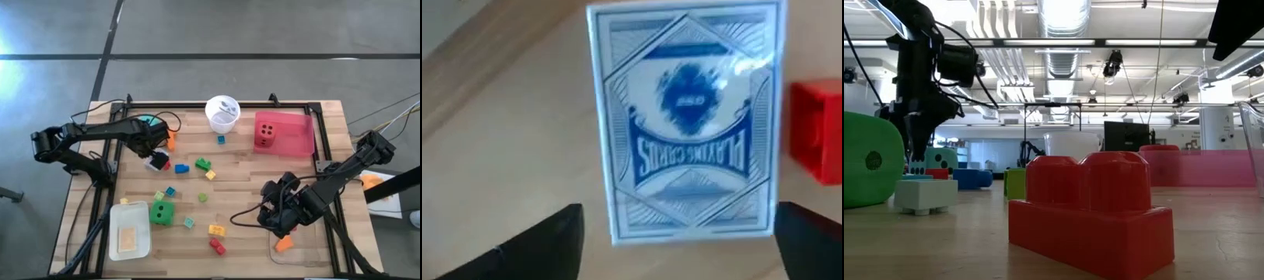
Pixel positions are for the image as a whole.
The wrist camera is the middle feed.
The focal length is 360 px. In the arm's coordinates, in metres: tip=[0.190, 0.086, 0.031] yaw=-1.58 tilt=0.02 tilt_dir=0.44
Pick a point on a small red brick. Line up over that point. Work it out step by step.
Small red brick: at (838, 132)
Spot straight below the gripper: (677, 181)
Offset right in the picture ≈ 0.052 m
Offset up in the picture ≈ 0.022 m
Picture right, in the arm's axes = (cos(yaw), sin(yaw)) = (cos(-1.58), sin(-1.58)) = (-0.009, -1.000)
Picture up, in the arm's axes = (-sin(yaw), cos(yaw)) = (1.000, -0.009)
Move = offset right × picture right + offset up × picture up = 0.052 × (-0.009, -1.000) + 0.022 × (1.000, -0.009) = (0.022, -0.052) m
Target = tip + move = (0.190, 0.086) + (0.022, -0.052) = (0.212, 0.034) m
Length of the move = √(0.022² + (-0.052)²) = 0.056 m
Lined up to begin with (within 0.02 m)? 0.056 ≥ 0.02, so no
